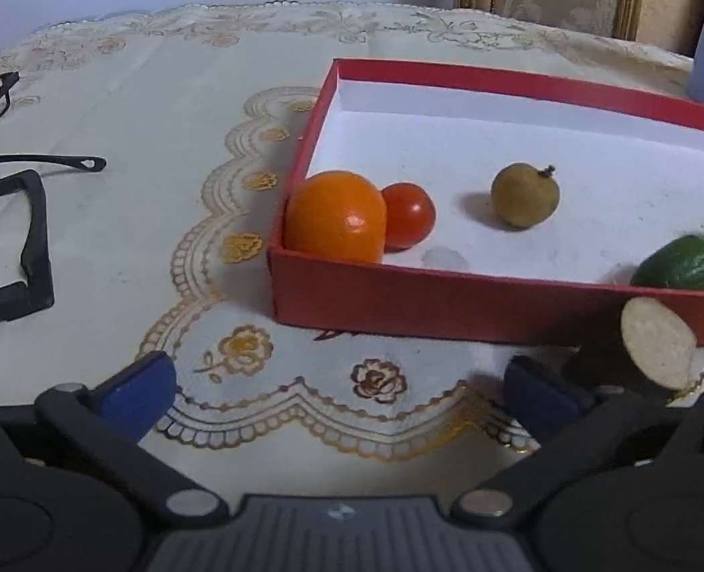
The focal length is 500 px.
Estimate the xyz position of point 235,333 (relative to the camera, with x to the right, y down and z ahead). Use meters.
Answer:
(-0.039, 0.016, 0.167)

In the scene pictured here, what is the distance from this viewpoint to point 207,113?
29.9 cm

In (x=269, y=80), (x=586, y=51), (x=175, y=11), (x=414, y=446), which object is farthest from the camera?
(x=175, y=11)

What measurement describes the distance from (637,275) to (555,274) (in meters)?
0.035

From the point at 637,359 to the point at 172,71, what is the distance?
0.380 m

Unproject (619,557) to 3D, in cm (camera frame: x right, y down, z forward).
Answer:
(3.2, 3.4, 4.8)

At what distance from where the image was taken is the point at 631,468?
65 mm

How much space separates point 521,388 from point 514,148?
0.600 ft

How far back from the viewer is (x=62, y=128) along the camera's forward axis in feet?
0.943

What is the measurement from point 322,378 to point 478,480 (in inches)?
2.27

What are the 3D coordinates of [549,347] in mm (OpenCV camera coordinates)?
(69, 23, 165)

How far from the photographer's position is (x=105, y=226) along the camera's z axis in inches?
8.25

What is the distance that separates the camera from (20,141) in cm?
27.5

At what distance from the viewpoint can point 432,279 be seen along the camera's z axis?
147mm

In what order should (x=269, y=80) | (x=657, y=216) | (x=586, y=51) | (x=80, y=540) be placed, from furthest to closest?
(x=586, y=51), (x=269, y=80), (x=657, y=216), (x=80, y=540)

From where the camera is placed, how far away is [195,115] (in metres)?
0.298

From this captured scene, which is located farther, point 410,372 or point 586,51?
point 586,51

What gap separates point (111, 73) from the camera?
1.194 feet

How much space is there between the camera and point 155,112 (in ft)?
0.987

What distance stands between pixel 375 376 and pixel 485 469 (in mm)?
46

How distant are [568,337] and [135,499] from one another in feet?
0.468

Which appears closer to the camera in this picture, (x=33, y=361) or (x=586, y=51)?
(x=33, y=361)

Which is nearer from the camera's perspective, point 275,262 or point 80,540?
point 80,540
